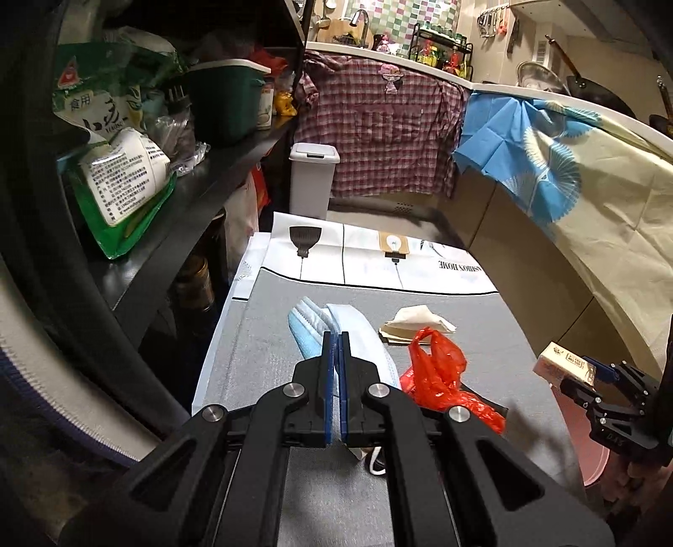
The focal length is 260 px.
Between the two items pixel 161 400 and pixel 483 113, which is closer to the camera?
pixel 161 400

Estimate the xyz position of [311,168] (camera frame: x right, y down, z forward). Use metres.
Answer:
(-0.099, -0.402, 0.922)

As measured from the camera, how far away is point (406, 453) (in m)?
0.052

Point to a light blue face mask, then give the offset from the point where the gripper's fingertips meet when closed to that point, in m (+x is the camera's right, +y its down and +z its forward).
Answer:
(364, 337), offset (0.014, -0.004, -0.006)

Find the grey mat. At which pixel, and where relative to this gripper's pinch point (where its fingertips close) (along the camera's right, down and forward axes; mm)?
(261, 349), offset (-83, 49, 138)

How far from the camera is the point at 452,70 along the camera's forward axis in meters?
1.120

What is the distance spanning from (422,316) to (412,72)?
1121 mm

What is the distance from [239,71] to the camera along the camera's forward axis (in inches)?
12.30

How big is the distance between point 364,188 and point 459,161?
0.472 metres

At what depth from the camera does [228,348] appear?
26.6 centimetres

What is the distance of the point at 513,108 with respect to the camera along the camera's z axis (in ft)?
2.066

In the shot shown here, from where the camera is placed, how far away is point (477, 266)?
48.4cm

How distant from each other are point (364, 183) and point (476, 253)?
61.7 centimetres

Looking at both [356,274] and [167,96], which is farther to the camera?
[356,274]

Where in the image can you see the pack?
(562,364)

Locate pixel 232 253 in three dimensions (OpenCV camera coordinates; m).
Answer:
(-0.252, -0.051, 0.587)

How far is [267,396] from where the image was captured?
0.074 meters

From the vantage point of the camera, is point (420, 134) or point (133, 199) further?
point (420, 134)

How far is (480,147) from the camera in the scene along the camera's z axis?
30.55 inches

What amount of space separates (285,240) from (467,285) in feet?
1.111
